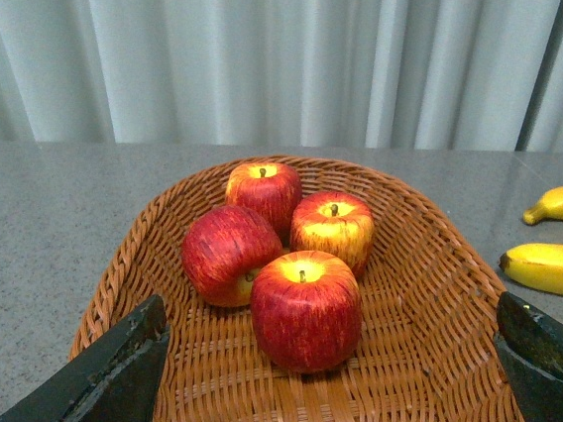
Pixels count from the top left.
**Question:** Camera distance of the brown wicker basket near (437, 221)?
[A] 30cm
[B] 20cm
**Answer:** [A]

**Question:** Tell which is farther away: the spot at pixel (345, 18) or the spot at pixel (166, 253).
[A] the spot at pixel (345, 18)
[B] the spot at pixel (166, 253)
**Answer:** [A]

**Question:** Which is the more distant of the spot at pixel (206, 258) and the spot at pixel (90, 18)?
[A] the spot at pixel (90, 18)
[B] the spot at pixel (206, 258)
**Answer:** [A]

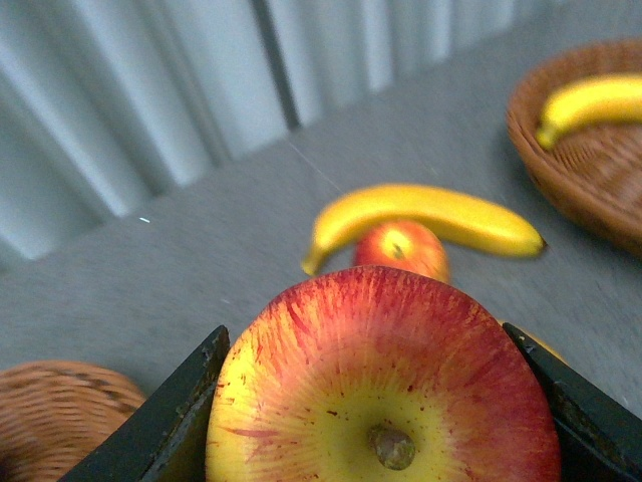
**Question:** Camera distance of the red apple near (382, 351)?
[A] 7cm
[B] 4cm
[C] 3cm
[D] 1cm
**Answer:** [A]

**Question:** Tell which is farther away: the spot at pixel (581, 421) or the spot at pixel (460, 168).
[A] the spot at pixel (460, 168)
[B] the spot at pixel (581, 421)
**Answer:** [A]

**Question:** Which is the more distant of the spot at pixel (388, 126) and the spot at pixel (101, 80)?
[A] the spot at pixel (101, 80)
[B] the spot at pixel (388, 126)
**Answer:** [B]

